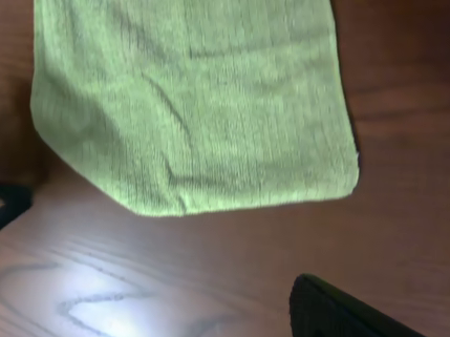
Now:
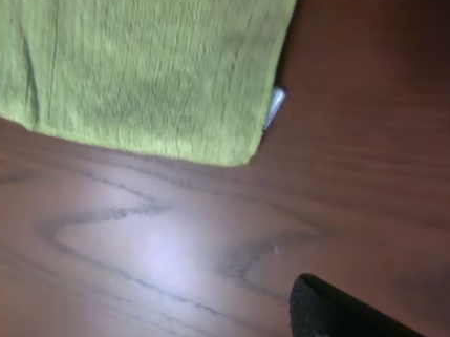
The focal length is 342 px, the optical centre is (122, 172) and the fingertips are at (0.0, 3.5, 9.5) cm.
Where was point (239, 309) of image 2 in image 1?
out of view
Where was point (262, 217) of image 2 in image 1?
[208, 305]
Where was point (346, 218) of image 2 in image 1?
[257, 309]
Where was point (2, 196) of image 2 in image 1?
[31, 279]
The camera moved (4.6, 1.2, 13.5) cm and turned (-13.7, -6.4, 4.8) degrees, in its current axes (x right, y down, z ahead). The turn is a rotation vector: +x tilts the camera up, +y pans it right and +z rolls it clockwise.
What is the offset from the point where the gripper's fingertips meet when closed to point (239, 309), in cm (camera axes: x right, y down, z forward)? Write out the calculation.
Match in image 1: out of view, so can't triangulate
Estimated depth ≈ 21.1 cm
Right of the camera = (x − centre x) × depth ÷ focal length = (239 − 122) × 21.1 ÷ 342 = 7.2 cm
Down from the camera = (y − centre y) × depth ÷ focal length = (309 − 172) × 21.1 ÷ 342 = 8.5 cm
Offset = (right, down, depth) − fingertips = (7.2, 8.5, 21.1) − (0.0, 3.5, 9.5) = (7.2, 5.0, 11.6) cm
Between the fingers? no
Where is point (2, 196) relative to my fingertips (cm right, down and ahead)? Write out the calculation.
Match in image 1: (31, 279)
Lens distortion: small
With the camera's turn undone = (31, 279) rotated by (13.7, 6.4, -4.8) degrees = (79, 198)
Parallax in x = 79 − 2 = 77 px
Pixels from centre = 79 − 122 = -43 px
Depth = (focal length × move right − pixels from centre × move ahead) ÷ parallax = (342 × 4.6 − (-43) × 13.5) ÷ 77 = (1573.2 − (-580.5)) ÷ 77 = 2153.7 ÷ 77 = 28.0 cm
Right of the camera = (x − centre x) × depth ÷ focal length = (2 − 122) × 28.0 ÷ 342 = -9.8 cm
Down from the camera = (y − centre y) × depth ÷ focal length = (196 − 172) × 28.0 ÷ 342 = 2.0 cm
Offset = (right, down, depth) − fingertips = (-9.8, 2.0, 28.0) − (0.0, 3.5, 9.5) = (-9.8, -1.5, 18.5) cm
Between the fingers? no
